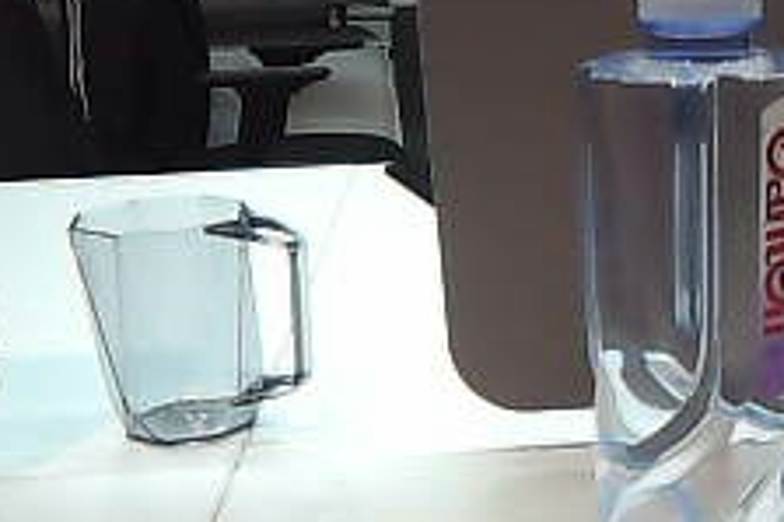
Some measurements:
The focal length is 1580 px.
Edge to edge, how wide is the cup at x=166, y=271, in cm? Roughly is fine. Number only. 10
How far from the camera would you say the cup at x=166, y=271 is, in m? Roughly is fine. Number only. 0.72
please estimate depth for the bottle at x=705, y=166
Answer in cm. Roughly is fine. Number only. 39
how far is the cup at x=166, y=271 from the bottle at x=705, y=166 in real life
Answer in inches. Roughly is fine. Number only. 16
